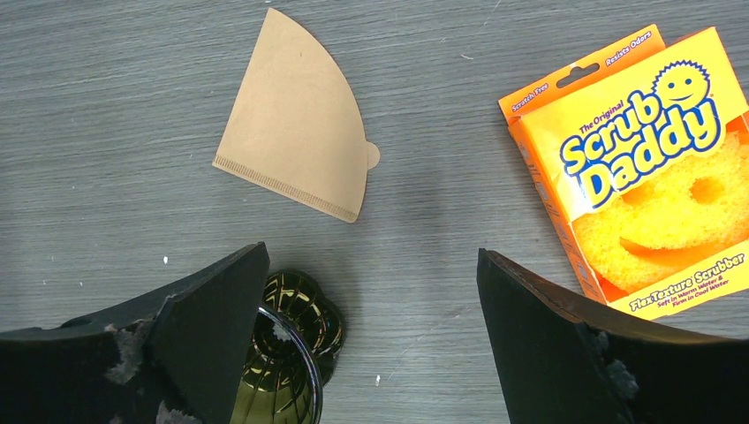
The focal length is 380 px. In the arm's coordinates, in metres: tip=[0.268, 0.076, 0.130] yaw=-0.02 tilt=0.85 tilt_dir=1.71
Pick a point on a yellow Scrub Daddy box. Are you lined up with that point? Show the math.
Yellow Scrub Daddy box: at (631, 136)
Where the gripper would land, going straight down: (402, 229)
Error right in the picture ≈ 0.127 m
Error up in the picture ≈ 0.057 m
Picture right, in the arm's axes = (cos(yaw), sin(yaw)) = (cos(-0.02), sin(-0.02)) = (1.000, -0.020)
Picture up, in the arm's axes = (-sin(yaw), cos(yaw)) = (0.020, 1.000)
Move = error right × picture right + error up × picture up = 0.127 × (1.000, -0.020) + 0.057 × (0.020, 1.000) = (0.128, 0.054) m
Goal = tip + move = (0.268, 0.076) + (0.128, 0.054) = (0.396, 0.130) m
Distance to move = √(0.128² + 0.054²) = 0.139 m
Lined up (within 0.02 m)? 0.139 ≥ 0.02, so no
